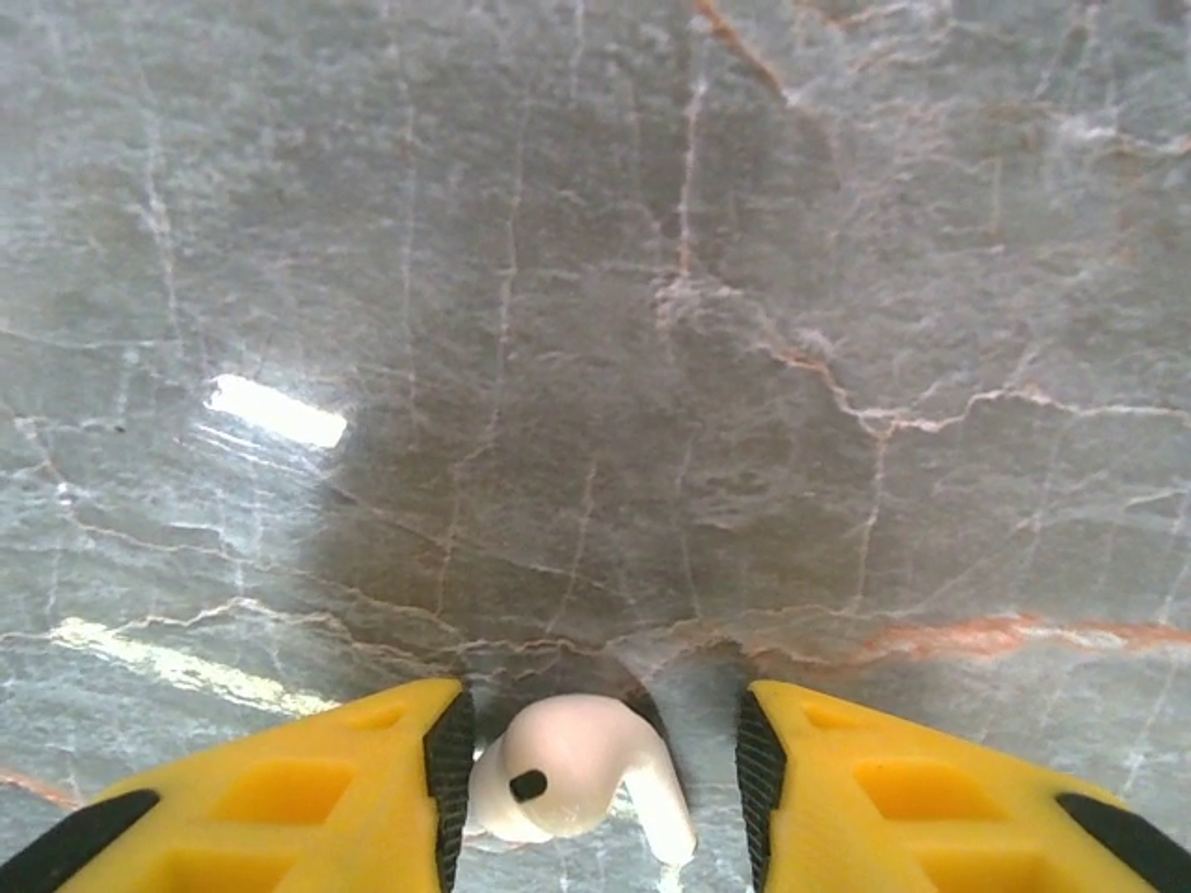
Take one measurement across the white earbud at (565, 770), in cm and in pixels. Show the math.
Real span ≈ 2.6 cm
Endpoints: (480, 758), (677, 786)
Span in the image = √((677 − 480)² + (786 − 758)²) = 199 px
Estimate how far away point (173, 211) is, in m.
0.069
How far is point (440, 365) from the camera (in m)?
0.075
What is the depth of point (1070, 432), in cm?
7.8
